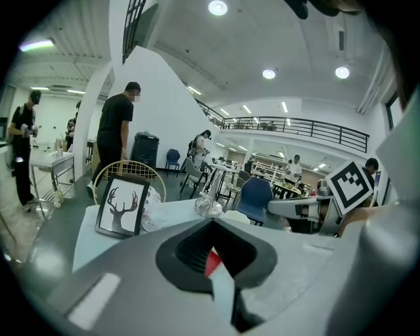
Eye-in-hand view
Query: What is the depth value of the dark railing at 295,124?
Result: 3.41 m
Query: What distance separates pixel 233,198 from the dark railing at 295,124?
Result: 4.33 m
Query: distance camera pixel 138,229
Result: 0.23 m
Query: Please estimate how far pixel 152,92 lies from pixel 188,209.
Result: 3.24 m
Query: Looking at this photo, is pixel 188,209 or pixel 160,134 farther from where the picture was taken?
Result: Pixel 160,134
Query: If I'm looking through this camera, how far away is pixel 152,92?
Result: 2.12 m
Query: What depth would a depth sensor at the camera report for pixel 151,136?
Result: 1.97 m
Query: Checking: how far is pixel 138,229 from pixel 160,134?
Result: 2.97 m
